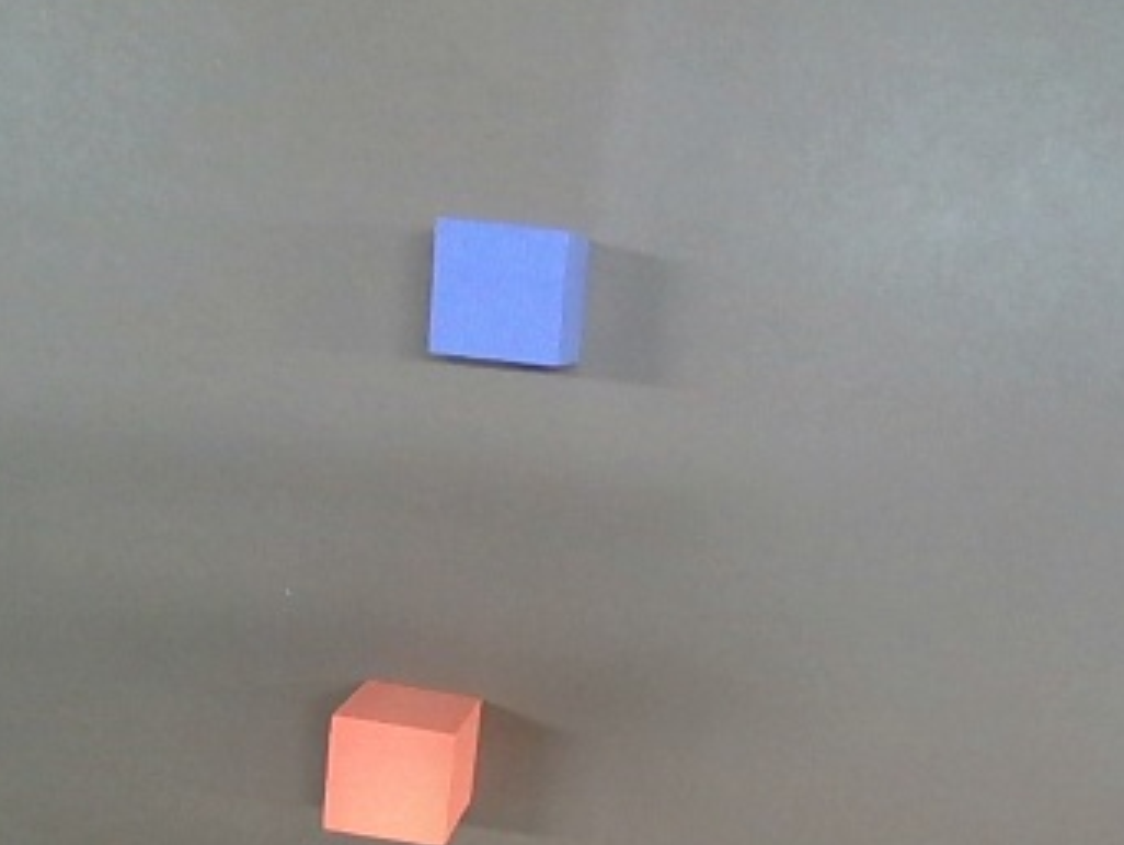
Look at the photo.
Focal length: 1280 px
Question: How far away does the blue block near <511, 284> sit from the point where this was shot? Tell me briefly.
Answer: 56.2 cm.

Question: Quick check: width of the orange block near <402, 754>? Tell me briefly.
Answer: 7.0 cm wide.

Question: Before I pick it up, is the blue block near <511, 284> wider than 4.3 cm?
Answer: Yes

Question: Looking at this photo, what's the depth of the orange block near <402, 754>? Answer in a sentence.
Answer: The depth is 62.2 cm.

